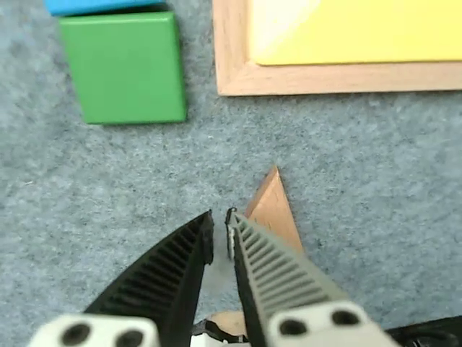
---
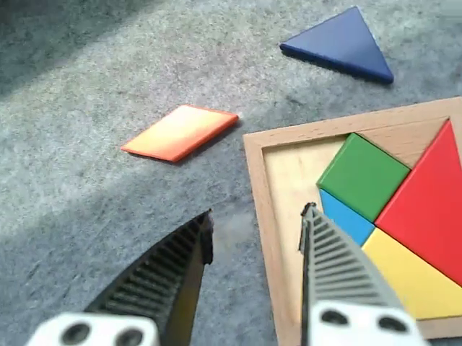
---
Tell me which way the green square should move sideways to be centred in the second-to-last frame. Right
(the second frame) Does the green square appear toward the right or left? Right
